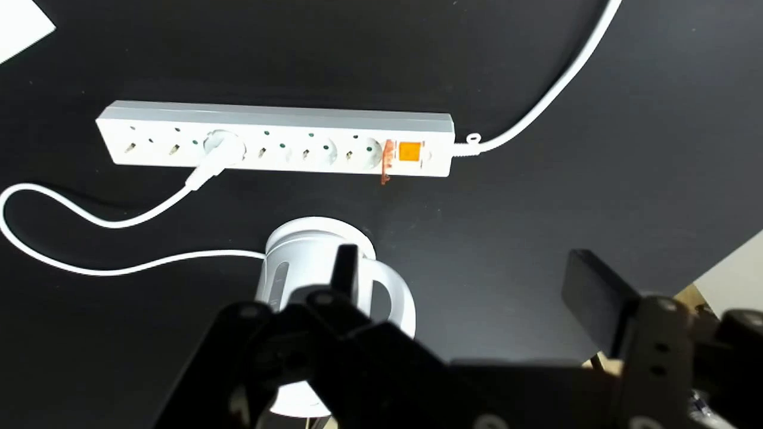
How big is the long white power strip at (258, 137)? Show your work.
True span ≈ 32.3 cm
Edges: (101, 131), (453, 145)
Span in pixels = √((453 − 101)² + (145 − 131)²) = 352 px
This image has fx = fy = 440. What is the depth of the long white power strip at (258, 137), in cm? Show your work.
Depth = focal length × true span / span in pixels = 440 × 32.3 / 352 = 40.4 cm
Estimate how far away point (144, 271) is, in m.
0.577
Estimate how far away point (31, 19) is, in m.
0.369
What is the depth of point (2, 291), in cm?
60.6
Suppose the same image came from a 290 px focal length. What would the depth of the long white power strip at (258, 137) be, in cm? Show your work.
Depth = focal length × true span / span in pixels = 290 × 32.3 / 352 = 26.6 cm
